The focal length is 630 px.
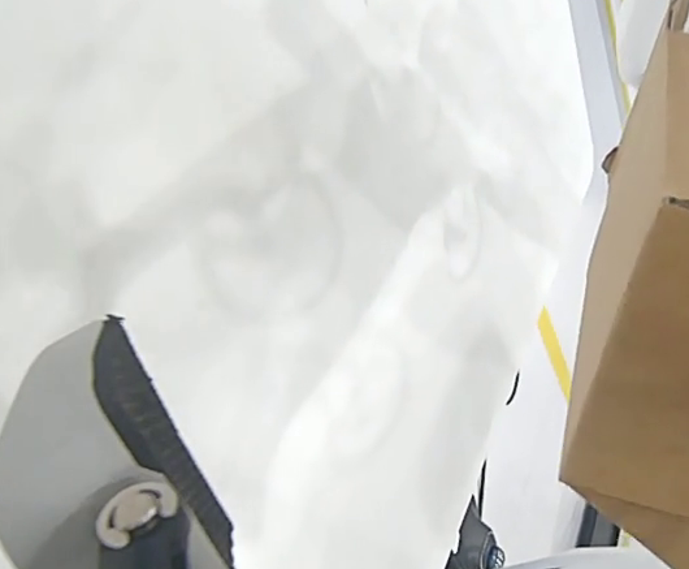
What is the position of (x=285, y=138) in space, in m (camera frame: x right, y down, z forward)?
(-0.024, -0.062, 0.284)

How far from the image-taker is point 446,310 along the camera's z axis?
0.400 m

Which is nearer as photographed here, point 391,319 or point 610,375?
point 610,375

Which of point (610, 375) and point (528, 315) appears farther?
point (528, 315)

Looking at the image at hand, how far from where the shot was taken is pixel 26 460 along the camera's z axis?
0.312 feet

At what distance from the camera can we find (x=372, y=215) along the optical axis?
1.100ft

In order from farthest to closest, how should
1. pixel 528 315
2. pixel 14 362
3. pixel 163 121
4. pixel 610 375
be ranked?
pixel 528 315 → pixel 163 121 → pixel 14 362 → pixel 610 375

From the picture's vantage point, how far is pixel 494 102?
18.15 inches

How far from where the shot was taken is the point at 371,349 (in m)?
0.331

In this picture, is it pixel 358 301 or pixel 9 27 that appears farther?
pixel 358 301

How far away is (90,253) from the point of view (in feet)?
0.699

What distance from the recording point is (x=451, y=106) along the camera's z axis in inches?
16.05

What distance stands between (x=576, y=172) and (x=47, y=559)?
63.5cm

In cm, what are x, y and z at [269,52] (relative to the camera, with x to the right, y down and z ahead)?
(-3.0, -9.5, 27.9)

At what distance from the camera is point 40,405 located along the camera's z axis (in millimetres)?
101

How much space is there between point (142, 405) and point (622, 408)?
0.289 ft

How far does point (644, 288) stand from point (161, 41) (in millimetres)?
195

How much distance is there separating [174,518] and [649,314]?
0.082 m

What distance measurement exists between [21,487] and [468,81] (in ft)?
1.289

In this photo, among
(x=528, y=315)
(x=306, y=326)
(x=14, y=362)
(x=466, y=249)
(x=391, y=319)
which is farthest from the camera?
(x=528, y=315)

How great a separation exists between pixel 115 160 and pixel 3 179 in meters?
0.035

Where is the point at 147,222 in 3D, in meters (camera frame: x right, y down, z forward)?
(-0.064, -0.020, 0.230)

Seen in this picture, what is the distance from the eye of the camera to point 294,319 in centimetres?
28.5
